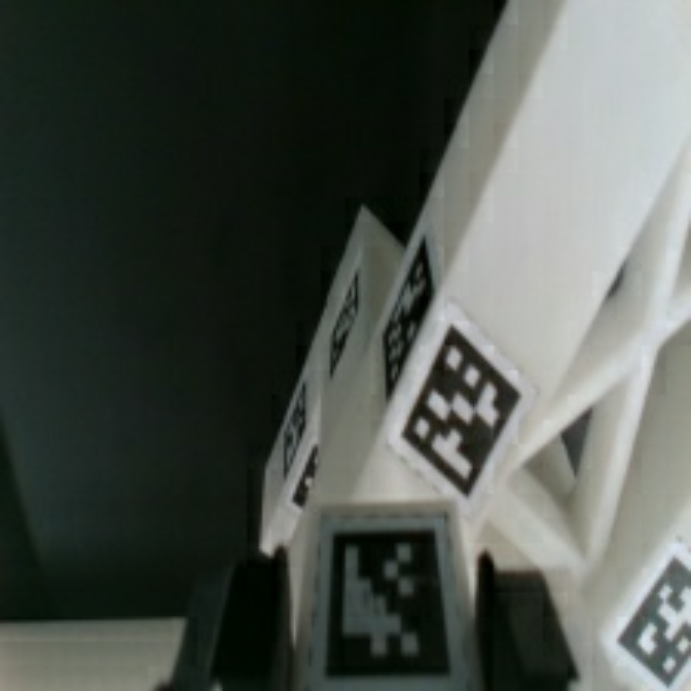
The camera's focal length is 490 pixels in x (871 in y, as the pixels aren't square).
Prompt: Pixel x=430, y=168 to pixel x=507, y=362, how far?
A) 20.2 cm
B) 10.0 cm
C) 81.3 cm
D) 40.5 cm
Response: B

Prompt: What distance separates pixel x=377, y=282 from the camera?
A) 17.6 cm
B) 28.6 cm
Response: A

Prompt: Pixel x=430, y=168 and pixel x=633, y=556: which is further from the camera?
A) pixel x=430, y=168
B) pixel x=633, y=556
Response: A

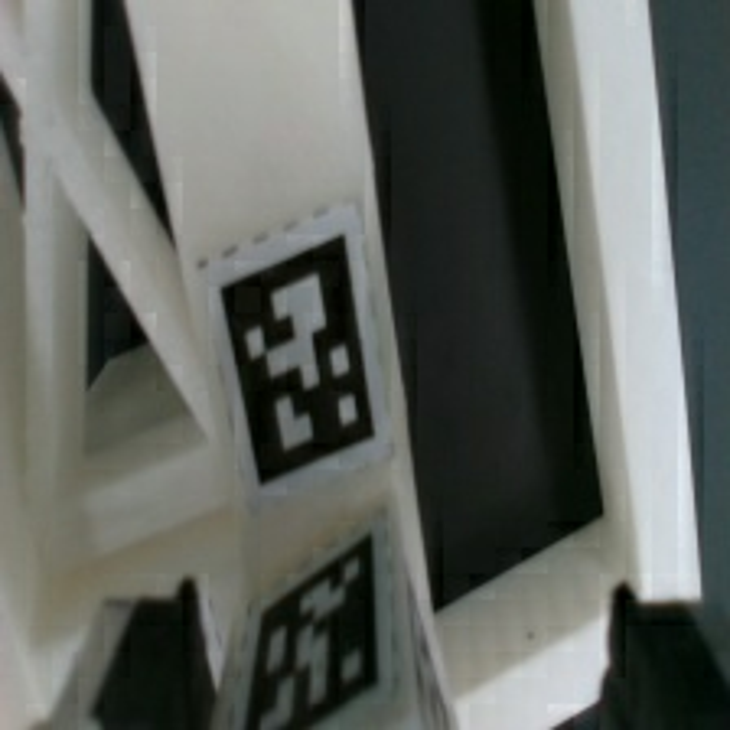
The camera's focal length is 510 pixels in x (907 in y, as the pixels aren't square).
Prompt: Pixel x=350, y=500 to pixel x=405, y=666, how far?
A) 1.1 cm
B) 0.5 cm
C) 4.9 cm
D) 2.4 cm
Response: D

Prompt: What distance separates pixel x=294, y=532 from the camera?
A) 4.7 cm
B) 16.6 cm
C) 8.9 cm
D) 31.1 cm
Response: C

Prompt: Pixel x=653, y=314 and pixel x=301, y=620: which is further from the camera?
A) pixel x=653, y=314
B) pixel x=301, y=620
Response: A

